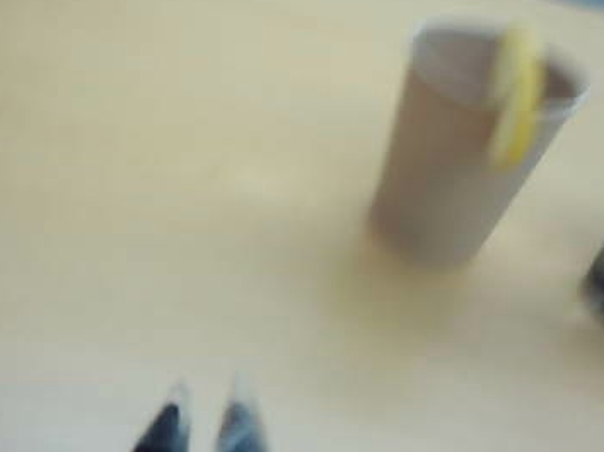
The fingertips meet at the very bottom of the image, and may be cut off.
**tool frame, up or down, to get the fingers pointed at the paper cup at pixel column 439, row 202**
down

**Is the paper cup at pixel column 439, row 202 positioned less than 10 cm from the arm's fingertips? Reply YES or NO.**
NO

